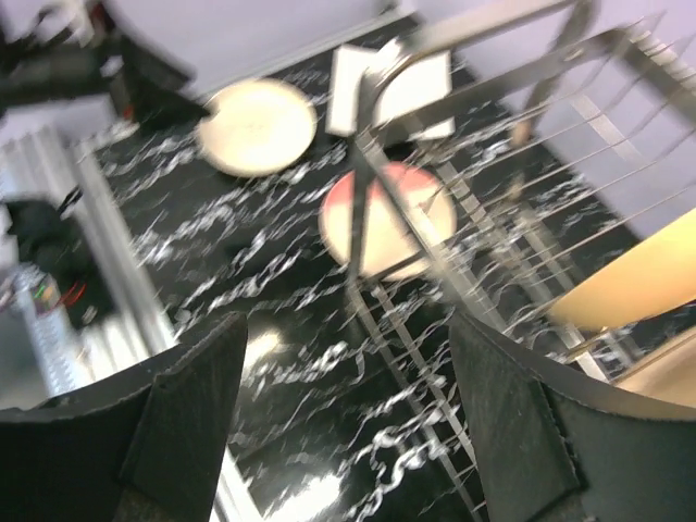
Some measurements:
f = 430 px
Suppose a toy car drives from the cream plate at (646, 283) straight to the photo's right side. Does it have to cross the middle of the photo?
(1) yes
(2) no
-> (2)
A hand reaching in from which edge of the photo is less likely to knock the cream plate at (646, 283), left or right?
(1) right
(2) left
-> (2)
